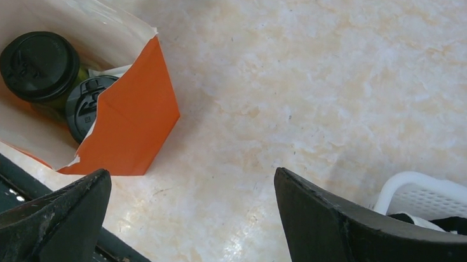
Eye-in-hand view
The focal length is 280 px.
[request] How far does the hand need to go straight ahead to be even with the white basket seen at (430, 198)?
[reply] 2.9 in
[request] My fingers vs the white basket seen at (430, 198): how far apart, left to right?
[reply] right by 11.3 in
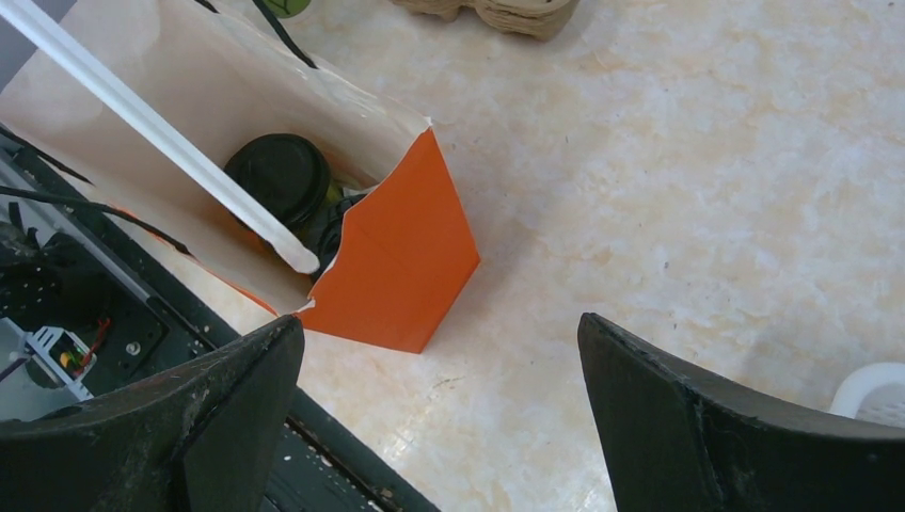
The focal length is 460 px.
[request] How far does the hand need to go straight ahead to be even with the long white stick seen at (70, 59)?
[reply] 3.6 in
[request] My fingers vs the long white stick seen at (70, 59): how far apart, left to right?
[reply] left by 5.6 in
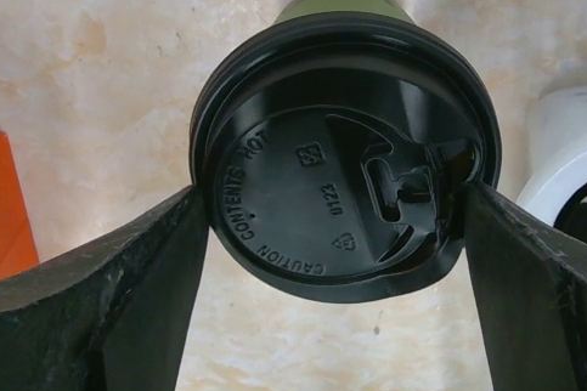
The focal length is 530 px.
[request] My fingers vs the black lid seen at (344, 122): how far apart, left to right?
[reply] right by 0.1 in
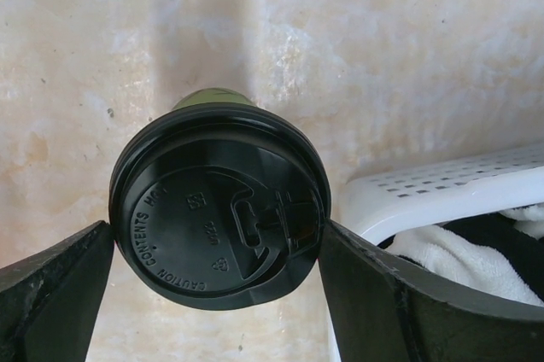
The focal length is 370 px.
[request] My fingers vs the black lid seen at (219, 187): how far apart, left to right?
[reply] right by 0.1 in
